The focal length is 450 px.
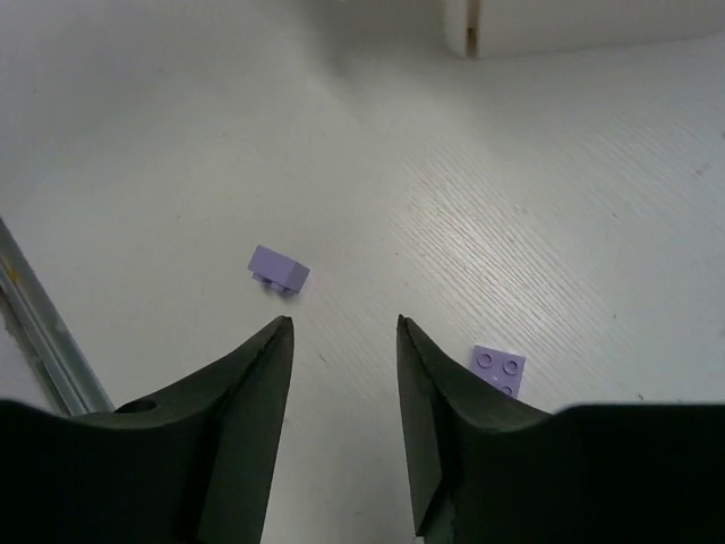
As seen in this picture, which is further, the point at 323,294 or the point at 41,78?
the point at 41,78

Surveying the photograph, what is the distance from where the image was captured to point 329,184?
13.58 inches

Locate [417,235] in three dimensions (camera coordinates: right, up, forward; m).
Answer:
(0.040, 0.032, 0.323)

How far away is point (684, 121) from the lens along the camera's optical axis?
299mm

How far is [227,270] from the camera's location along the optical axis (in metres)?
0.35

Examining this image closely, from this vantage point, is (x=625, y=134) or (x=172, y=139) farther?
(x=172, y=139)

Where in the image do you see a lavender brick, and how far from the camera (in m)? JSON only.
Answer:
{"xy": [280, 271], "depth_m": 0.307}

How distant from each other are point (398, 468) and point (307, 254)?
16.5 cm

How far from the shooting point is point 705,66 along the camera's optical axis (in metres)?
0.30

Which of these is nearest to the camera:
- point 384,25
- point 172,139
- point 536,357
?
point 536,357

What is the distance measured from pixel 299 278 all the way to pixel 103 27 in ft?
1.09

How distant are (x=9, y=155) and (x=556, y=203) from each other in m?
0.49

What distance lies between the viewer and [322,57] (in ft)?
1.20

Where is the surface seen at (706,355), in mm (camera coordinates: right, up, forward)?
(213, -47, 272)

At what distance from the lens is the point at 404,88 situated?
0.35 m

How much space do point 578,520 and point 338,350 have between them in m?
0.29

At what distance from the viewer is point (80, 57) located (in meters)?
0.42

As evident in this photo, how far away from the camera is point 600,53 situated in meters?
0.32
